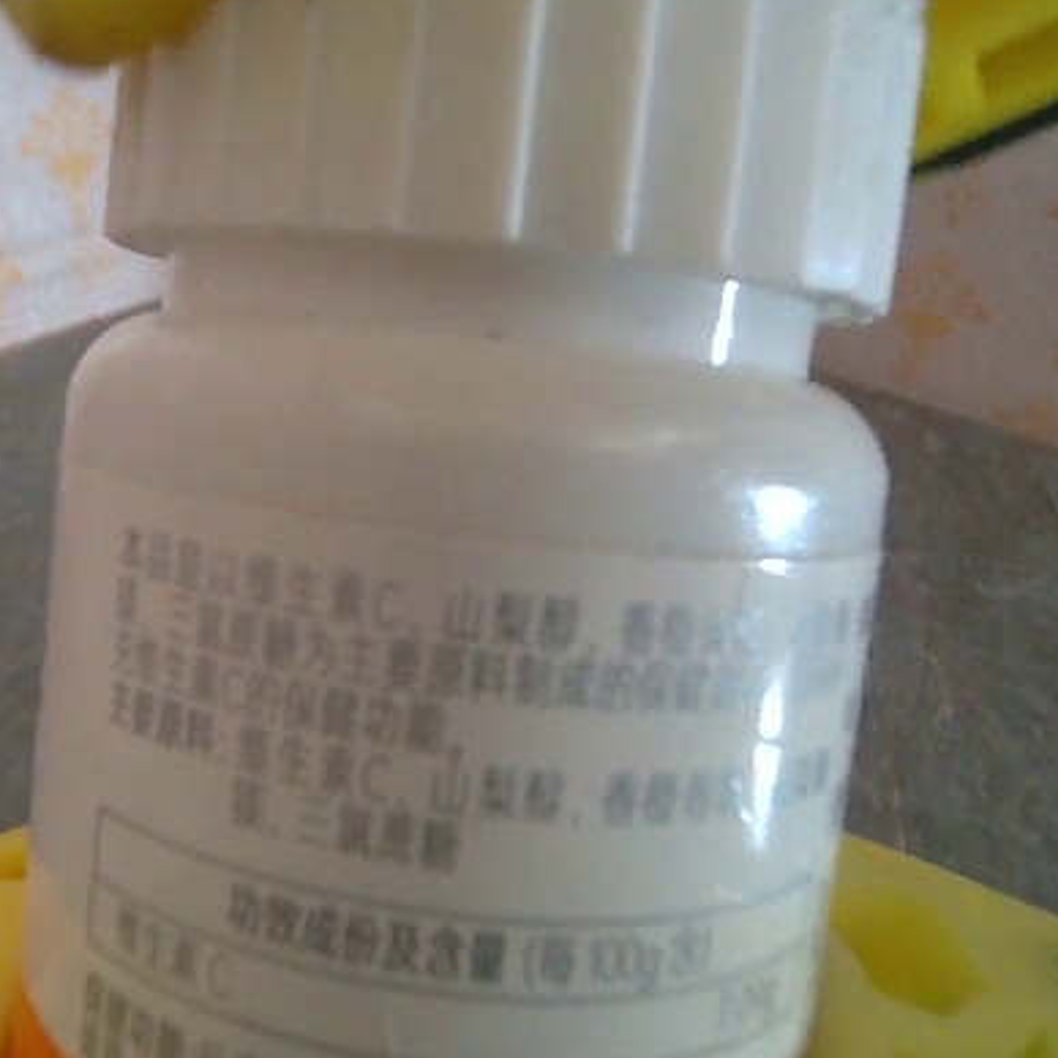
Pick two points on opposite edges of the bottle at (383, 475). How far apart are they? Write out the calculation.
Actual size ≈ 4.5 cm
Opposite edges: (60, 448), (881, 517)
Apparent size = √((881 − 60)² + (517 − 448)²) = 824 px
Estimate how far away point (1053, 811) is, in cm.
31.5
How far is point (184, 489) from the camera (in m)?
0.052
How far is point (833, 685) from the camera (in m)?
0.056
